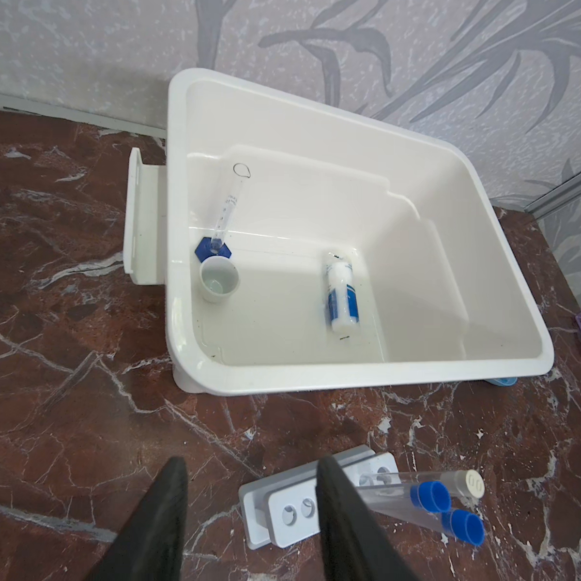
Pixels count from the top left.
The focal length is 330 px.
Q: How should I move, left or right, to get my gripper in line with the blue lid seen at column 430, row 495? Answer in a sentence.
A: The lateral correction needed for the blue lid seen at column 430, row 495 is to the right.
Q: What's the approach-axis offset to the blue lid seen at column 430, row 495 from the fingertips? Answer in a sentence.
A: The fingertips would draw even with the blue lid seen at column 430, row 495 after a forward move of 6.1 centimeters.
